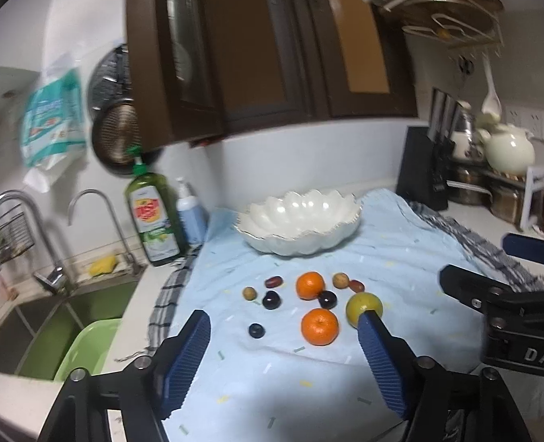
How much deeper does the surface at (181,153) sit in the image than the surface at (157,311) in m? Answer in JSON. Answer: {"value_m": 0.215}
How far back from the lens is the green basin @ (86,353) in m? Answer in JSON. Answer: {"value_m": 0.487}
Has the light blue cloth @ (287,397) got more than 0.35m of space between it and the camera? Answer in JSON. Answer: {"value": false}
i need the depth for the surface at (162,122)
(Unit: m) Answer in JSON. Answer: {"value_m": 0.323}
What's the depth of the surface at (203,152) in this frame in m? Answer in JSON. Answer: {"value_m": 0.612}
